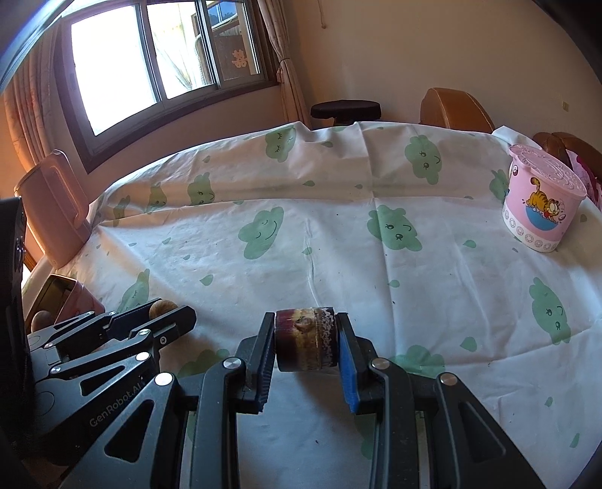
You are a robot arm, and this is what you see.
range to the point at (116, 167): 32.6 inches
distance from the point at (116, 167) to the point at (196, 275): 46.4 inches
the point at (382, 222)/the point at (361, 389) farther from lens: the point at (382, 222)
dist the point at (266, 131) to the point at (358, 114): 64.9 inches
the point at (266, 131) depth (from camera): 11.1 inches
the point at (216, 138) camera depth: 54.3 inches
